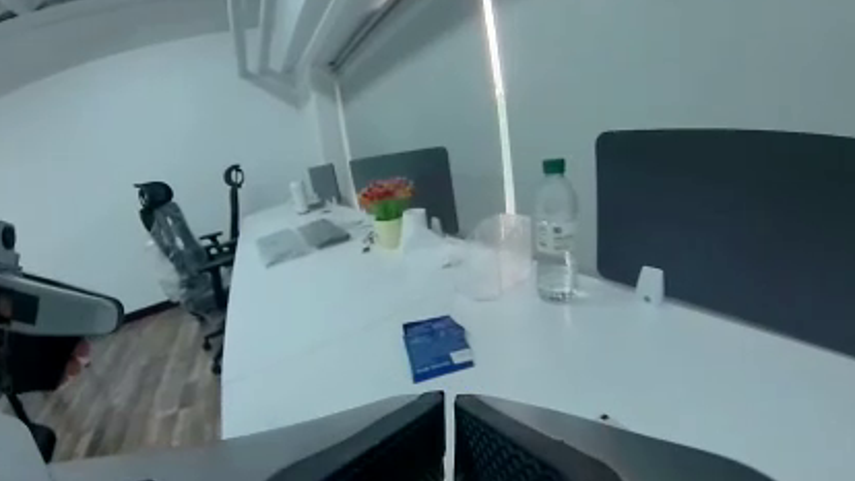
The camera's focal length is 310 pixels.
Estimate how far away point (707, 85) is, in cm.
46.9
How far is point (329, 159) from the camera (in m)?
2.346
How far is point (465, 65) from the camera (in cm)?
103.2
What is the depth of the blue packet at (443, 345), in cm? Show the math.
Actual size ≈ 8.3 cm
Edges: (408, 354), (468, 339)
Apparent size = √((468 − 408)² + (354 − 339)²) = 62 px
Distance = focal length × actual size / apparent size = 310 × 8.3 / 62 = 41.5 cm
